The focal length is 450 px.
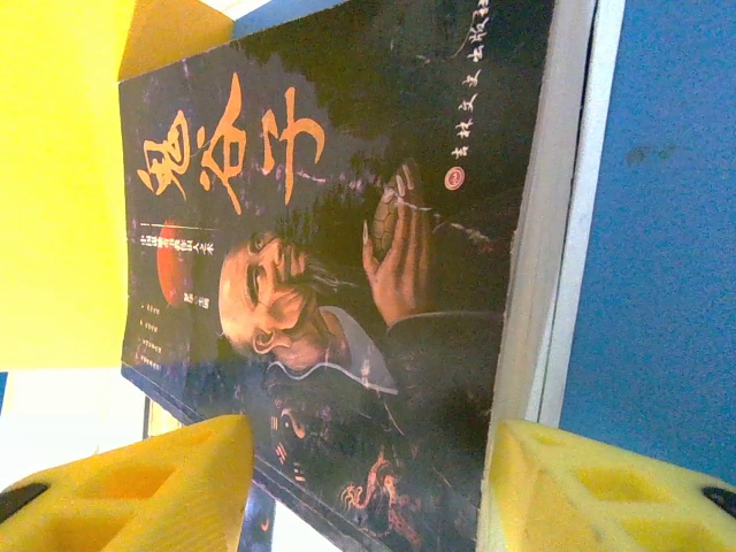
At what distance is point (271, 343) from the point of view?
140mm

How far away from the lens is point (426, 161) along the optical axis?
97 mm

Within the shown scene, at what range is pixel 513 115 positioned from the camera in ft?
0.275

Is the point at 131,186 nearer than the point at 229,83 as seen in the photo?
No

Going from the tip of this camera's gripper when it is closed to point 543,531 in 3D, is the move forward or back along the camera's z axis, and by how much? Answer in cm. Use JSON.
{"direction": "back", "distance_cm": 2.6}

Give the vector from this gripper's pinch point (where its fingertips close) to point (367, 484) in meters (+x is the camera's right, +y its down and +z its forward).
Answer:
(-0.001, 0.018, 0.017)

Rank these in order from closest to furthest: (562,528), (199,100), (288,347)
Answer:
(562,528) → (288,347) → (199,100)

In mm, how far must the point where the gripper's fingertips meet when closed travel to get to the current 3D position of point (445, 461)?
16

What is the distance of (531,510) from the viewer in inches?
2.84

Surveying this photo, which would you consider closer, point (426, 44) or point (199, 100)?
point (426, 44)

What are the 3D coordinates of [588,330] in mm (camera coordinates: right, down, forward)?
(53, 13, 106)

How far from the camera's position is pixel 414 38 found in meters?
0.099

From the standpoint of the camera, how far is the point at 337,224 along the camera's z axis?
118mm

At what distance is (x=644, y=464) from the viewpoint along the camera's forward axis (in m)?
0.070

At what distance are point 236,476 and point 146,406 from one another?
59.2 cm

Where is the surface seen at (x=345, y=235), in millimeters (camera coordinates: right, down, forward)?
(-5, -10, 116)

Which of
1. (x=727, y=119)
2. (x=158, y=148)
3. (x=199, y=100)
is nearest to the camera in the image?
(x=727, y=119)

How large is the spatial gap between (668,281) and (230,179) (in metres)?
0.130

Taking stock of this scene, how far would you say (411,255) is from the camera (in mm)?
101

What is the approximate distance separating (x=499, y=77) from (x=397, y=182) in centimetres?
3.0

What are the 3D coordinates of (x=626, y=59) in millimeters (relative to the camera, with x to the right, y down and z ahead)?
(61, -51, 105)

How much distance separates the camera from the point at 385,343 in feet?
0.351

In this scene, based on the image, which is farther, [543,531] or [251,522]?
[251,522]

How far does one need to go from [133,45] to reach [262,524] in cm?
37.2

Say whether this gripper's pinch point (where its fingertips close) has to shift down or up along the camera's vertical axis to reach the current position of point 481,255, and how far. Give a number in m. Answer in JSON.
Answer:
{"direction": "up", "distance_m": 0.038}

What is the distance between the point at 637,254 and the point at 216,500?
0.322ft

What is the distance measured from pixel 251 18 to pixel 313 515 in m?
0.248
